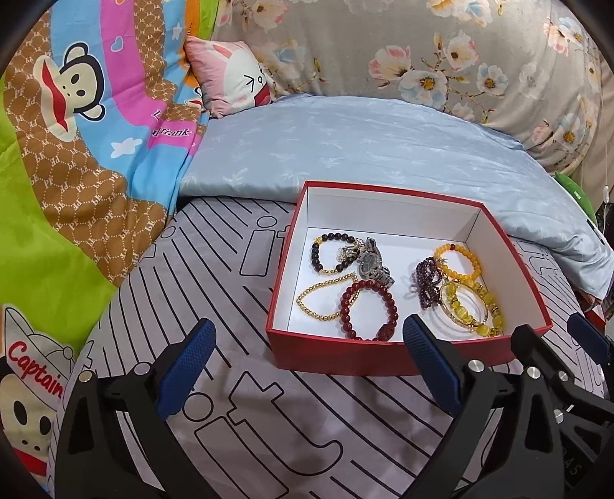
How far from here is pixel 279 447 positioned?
0.393 ft

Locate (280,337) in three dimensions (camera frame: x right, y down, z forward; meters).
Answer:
(-0.015, 0.049, 0.124)

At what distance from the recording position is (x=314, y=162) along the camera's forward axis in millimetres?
360

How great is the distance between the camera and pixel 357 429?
5.09 inches

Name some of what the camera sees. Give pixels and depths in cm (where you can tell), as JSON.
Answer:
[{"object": "silver watch", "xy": [374, 263], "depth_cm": 23.0}, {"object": "purple bead strand", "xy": [428, 282]}, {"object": "cartoon monkey blanket", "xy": [77, 115]}, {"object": "pink rabbit pillow", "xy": [230, 81], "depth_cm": 62.5}, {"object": "light blue quilt", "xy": [365, 146], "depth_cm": 43.4}, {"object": "red box", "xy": [338, 355], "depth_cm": 13.3}]

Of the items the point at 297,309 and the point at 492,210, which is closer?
the point at 297,309

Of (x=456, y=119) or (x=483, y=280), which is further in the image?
(x=456, y=119)

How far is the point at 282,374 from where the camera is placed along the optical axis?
0.16 m

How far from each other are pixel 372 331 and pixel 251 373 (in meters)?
0.11

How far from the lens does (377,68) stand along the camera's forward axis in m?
0.74

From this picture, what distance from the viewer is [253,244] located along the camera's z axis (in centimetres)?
27.2

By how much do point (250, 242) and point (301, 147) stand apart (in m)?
0.23

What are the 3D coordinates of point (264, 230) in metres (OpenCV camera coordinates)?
(-0.053, -0.024, 0.291)

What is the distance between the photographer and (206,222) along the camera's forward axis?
0.30 metres

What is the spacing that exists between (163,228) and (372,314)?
0.31 metres

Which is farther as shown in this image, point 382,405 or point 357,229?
point 357,229

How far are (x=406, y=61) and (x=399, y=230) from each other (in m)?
0.90

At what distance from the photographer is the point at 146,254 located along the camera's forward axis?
25.8 centimetres
